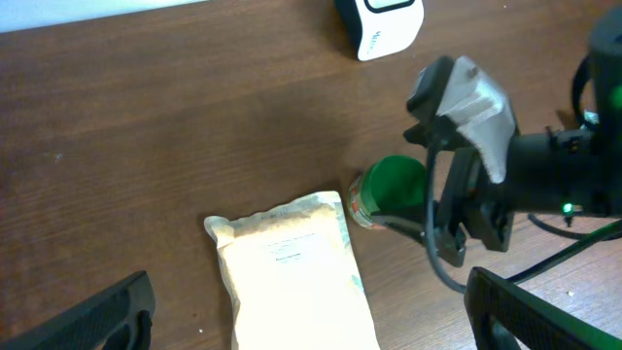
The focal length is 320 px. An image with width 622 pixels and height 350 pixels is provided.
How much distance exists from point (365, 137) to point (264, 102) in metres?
0.134

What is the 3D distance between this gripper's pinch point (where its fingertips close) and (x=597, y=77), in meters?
0.164

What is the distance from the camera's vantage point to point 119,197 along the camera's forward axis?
0.337 metres

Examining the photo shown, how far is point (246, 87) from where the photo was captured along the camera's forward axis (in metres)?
0.395

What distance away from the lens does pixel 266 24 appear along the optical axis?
0.424 m

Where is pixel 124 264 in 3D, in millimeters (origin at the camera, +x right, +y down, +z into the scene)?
(-191, 92, 321)

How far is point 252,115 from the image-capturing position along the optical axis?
1.267ft

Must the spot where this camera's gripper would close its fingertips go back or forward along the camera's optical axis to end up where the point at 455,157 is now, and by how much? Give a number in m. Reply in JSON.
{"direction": "forward", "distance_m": 0.137}

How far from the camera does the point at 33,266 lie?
12.14 inches

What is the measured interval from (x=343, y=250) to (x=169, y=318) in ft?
0.624

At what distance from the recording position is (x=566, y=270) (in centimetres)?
39.5

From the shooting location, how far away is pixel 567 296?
387 mm

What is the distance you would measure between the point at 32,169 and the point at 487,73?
1.929 feet

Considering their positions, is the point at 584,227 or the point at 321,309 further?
the point at 584,227

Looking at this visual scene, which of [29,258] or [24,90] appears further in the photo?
[24,90]

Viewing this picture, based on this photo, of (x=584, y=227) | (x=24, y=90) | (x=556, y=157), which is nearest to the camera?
(x=556, y=157)

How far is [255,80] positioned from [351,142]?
0.145 m

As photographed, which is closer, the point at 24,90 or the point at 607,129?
the point at 607,129

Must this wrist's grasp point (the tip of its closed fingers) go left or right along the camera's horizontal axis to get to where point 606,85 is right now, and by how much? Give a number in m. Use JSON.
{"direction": "right", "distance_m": 0.137}

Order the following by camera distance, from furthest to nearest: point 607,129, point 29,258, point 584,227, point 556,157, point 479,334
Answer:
point 584,227, point 29,258, point 556,157, point 607,129, point 479,334

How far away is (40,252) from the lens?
0.312 m

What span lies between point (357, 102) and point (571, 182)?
0.864 ft

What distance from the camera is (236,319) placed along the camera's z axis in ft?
0.998

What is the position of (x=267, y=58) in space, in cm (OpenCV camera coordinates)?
(-5.7, -15.2, 41.0)

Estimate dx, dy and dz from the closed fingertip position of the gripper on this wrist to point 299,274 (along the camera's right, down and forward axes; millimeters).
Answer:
(-11, 68, 230)

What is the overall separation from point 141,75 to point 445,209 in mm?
368

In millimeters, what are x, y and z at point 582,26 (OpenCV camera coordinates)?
(449, -246, 517)
